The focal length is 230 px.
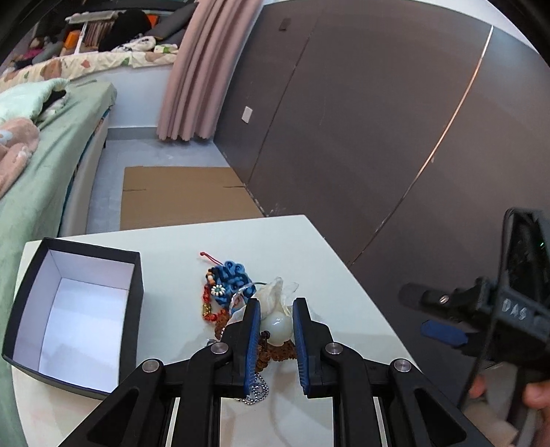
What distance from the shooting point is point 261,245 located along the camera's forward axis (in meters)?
0.304

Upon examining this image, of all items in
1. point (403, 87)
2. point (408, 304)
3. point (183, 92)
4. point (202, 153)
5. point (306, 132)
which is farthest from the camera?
point (202, 153)

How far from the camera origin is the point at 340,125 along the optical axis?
72.2 centimetres

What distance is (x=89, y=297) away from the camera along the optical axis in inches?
6.07

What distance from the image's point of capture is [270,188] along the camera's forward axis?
107.5 cm

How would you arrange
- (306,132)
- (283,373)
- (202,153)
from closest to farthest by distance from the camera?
(283,373), (306,132), (202,153)

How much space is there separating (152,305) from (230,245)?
0.126 m

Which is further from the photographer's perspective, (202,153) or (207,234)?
(202,153)

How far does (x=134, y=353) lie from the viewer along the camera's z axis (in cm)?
13.3

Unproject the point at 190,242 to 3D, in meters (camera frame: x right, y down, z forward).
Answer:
(-0.103, 0.021, 0.263)

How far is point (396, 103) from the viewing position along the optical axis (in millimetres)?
541

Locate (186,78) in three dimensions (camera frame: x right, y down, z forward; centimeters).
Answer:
(-53.6, -91.0, 111.3)

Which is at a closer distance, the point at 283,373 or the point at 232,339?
the point at 232,339

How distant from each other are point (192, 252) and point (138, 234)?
7.3 centimetres

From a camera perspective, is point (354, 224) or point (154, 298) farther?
point (354, 224)

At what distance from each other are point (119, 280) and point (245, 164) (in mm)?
1155

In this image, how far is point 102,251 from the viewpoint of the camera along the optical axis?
148mm

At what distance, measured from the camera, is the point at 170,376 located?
62 millimetres

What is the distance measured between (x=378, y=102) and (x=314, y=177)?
0.373m

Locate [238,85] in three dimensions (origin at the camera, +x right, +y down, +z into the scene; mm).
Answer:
(-240, -922, 1295)

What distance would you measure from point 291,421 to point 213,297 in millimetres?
139

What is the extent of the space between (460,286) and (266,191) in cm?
90.6

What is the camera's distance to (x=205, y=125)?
1.448 m
